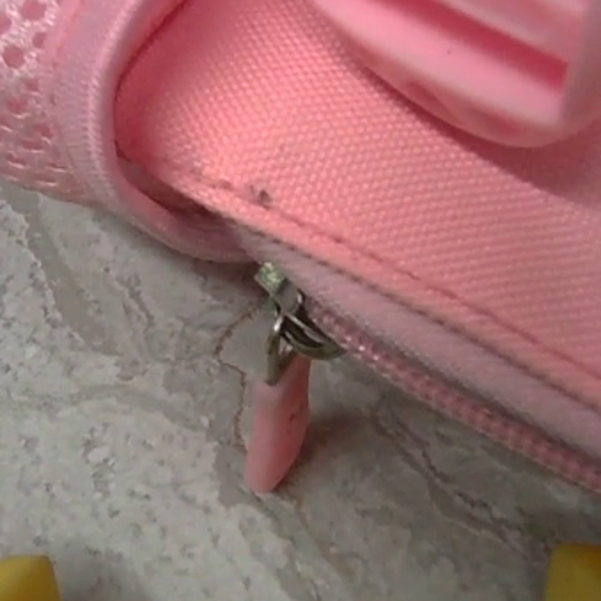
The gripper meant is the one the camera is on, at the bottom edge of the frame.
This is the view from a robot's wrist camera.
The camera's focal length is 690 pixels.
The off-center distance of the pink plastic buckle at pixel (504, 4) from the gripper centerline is 15 mm right.
